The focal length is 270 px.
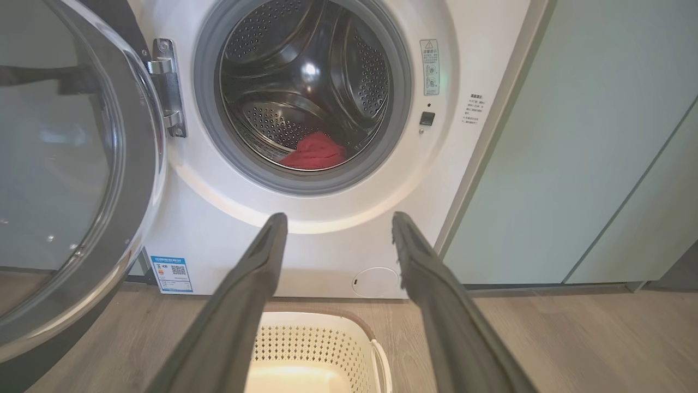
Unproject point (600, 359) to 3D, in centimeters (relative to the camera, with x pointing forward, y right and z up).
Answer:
(63.3, 64.5, -43.3)

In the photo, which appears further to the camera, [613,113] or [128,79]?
[613,113]

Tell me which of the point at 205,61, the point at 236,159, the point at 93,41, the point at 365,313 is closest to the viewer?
the point at 93,41

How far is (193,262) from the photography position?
56.1cm

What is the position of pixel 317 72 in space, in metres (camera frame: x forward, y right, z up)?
(0.714, -0.078, 0.312)

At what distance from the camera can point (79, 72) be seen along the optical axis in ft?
0.78

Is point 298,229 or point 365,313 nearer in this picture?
point 298,229

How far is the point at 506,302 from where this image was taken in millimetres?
762

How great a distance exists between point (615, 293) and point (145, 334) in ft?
4.50

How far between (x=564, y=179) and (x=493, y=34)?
35.5 cm

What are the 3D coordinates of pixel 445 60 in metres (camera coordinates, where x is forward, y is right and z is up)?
(0.397, 0.148, 0.193)

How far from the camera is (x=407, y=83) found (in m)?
0.41

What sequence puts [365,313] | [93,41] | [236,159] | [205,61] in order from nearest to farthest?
[93,41], [205,61], [236,159], [365,313]

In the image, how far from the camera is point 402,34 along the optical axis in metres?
0.38

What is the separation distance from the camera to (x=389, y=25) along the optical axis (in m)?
0.37

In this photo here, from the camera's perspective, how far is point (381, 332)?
0.62m

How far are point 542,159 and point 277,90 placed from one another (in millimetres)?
638

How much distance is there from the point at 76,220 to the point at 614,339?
1178mm

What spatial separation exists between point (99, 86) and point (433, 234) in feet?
1.86

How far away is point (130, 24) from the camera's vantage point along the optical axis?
11.06 inches

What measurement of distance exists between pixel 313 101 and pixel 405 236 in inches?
27.81

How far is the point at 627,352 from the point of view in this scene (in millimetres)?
659

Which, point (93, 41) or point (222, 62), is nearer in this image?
point (93, 41)
